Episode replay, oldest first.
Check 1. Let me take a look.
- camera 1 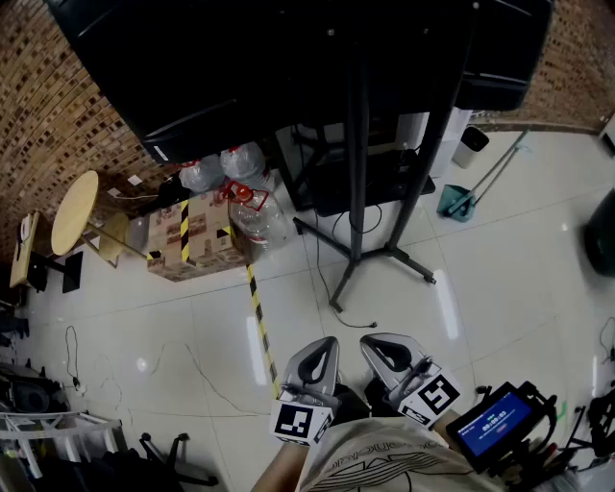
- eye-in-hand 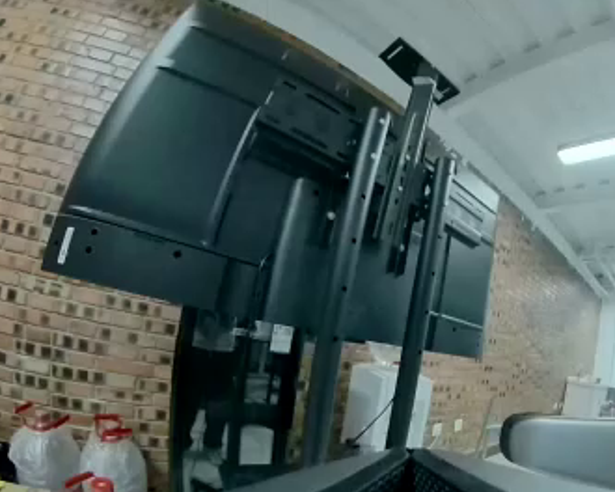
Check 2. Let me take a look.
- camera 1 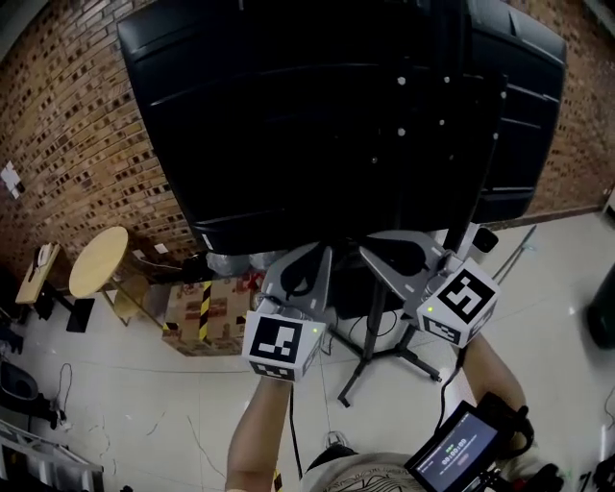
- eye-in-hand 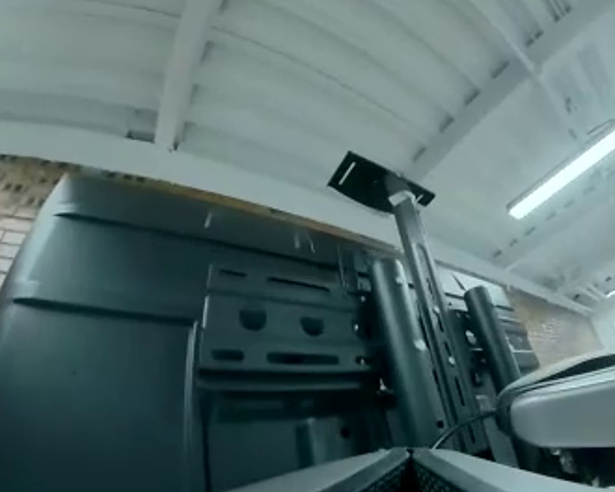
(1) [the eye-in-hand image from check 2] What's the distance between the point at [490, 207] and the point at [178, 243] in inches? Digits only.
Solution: 83.1
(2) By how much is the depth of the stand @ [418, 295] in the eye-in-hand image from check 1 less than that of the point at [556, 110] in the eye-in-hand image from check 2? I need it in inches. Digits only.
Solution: 21.0
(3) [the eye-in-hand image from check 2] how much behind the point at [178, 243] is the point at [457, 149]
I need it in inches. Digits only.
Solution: 42.0
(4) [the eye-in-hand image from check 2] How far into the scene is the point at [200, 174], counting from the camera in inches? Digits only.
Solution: 59.0
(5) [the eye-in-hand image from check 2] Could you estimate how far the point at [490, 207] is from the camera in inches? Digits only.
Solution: 72.5
